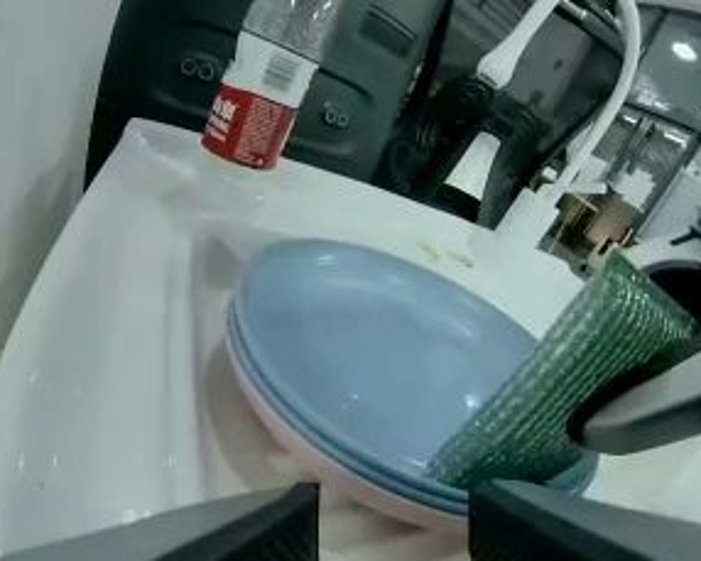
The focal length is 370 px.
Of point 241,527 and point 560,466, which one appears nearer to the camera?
point 241,527

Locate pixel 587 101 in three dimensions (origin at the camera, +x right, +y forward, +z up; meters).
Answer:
(0.588, 0.787, 0.472)

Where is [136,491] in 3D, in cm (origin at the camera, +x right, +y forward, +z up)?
(-6.9, 9.9, -6.4)

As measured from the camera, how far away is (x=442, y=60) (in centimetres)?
83.3

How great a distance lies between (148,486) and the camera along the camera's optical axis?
10.2 cm

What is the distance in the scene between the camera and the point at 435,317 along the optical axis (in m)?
0.303

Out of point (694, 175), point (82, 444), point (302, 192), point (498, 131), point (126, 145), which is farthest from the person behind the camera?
point (694, 175)

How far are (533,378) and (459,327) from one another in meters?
0.188

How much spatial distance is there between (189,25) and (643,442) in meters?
0.628

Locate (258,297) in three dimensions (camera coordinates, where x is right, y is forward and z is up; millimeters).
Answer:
(-51, 203, -9)

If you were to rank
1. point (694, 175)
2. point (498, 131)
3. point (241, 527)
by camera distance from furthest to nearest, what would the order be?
point (694, 175) → point (498, 131) → point (241, 527)

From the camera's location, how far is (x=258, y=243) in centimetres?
27.9

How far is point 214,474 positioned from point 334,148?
0.621 m

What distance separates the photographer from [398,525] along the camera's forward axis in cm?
14.0

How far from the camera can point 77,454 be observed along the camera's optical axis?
9.6cm

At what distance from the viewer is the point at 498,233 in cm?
47.1

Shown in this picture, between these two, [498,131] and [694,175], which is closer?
[498,131]

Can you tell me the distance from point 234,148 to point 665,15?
815.5 centimetres

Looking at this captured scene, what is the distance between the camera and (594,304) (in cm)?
10.4

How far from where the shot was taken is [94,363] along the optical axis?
12.5cm

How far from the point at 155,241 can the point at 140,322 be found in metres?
0.071

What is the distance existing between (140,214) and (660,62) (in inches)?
299.03
